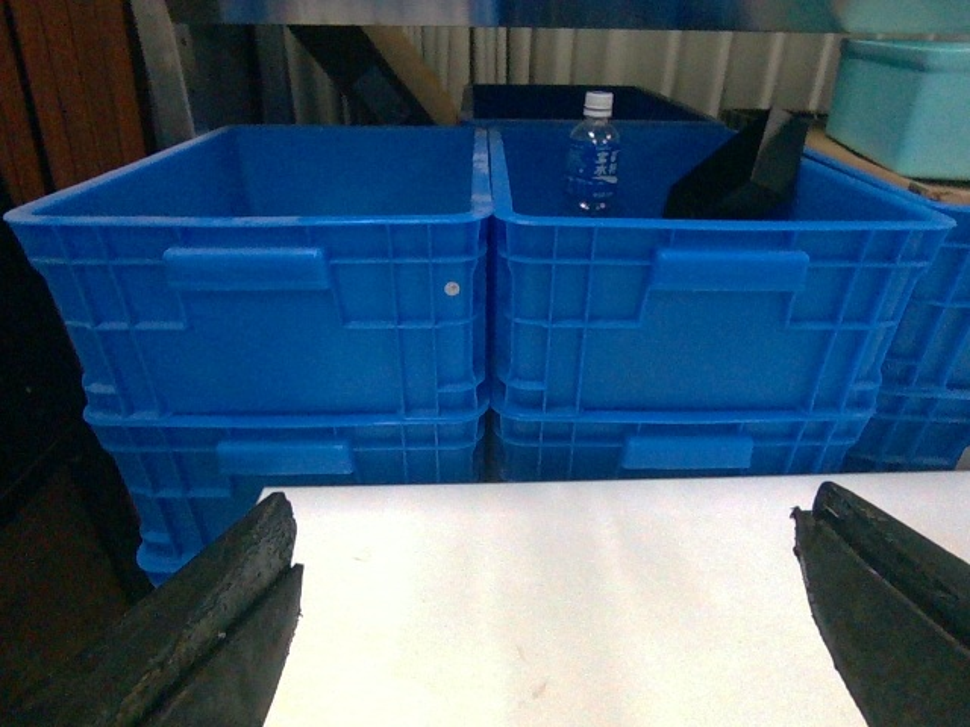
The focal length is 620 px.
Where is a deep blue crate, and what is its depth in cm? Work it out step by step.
Position in the image: (258, 268)
Endpoints: (40, 271), (484, 271)
Apparent size = 484 - 40 = 444 px
Physical size ~ 29.3 cm
Depth = focal length * physical size / apparent size = 620 * 29.3 / 444 = 40.9 cm
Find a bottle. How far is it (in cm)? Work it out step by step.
Position in the image: (594, 140)
Endpoints: (568, 150), (616, 154)
Apparent size = sqrt((616 - 568)**2 + (154 - 150)**2) = 48 px
Physical size ~ 5.4 cm
Depth = focal length * physical size / apparent size = 620 * 5.4 / 48 = 69.8 cm
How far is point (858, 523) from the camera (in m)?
0.09
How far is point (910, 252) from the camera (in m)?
0.42
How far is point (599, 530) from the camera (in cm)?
44.6
